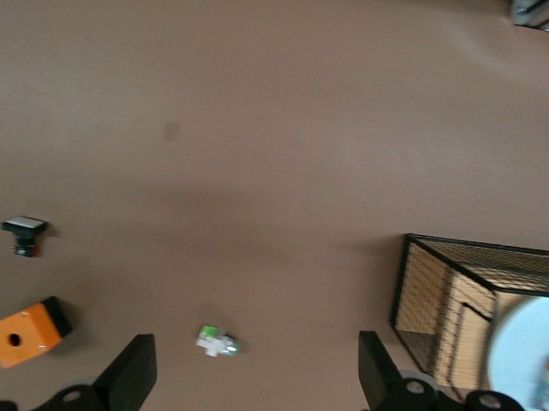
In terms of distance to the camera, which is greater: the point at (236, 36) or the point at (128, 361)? the point at (236, 36)
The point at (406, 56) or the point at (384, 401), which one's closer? the point at (384, 401)
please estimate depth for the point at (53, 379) 60.4 centimeters
